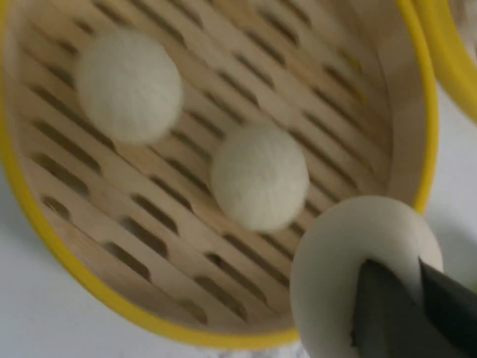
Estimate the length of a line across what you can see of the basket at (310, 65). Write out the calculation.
Actual size ~ 21.1 cm
Edge pixels: (7, 174), (433, 174)
Apparent size = 433 - 7 = 426 px
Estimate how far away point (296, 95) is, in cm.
27.2
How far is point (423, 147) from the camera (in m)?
0.239
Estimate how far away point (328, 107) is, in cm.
27.3
